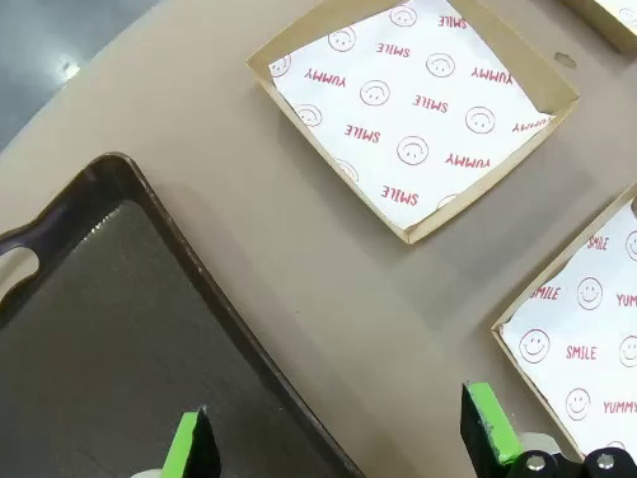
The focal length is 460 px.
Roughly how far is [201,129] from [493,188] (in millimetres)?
181

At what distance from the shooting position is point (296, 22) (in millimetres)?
264

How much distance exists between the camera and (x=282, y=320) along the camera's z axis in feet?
0.814

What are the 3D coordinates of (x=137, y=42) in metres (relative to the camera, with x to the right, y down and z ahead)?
(-0.136, -0.148, 0.306)

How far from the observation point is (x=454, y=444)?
22.1cm

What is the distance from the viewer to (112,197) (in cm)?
27.8

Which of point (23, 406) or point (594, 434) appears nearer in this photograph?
point (594, 434)

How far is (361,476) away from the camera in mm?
207

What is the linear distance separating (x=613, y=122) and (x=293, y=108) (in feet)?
0.659

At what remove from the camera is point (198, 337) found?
25.0cm

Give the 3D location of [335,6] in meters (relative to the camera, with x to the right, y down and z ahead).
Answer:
(0.010, -0.147, 0.267)

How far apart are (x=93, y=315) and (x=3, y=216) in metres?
0.126

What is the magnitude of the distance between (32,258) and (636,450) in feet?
1.342

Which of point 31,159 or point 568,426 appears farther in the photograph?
point 31,159

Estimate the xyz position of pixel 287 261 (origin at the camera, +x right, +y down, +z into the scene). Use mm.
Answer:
(-17, 12, 254)

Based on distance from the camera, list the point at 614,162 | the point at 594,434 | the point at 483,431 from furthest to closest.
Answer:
the point at 614,162
the point at 594,434
the point at 483,431

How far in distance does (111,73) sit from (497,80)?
26.9 cm

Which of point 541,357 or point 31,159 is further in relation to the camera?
point 31,159

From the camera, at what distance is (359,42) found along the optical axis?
10.79 inches

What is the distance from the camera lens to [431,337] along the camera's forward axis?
23.4 cm

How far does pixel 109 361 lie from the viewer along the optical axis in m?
0.256

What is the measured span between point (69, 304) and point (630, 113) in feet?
1.257

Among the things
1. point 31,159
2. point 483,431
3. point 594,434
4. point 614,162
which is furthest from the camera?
point 31,159
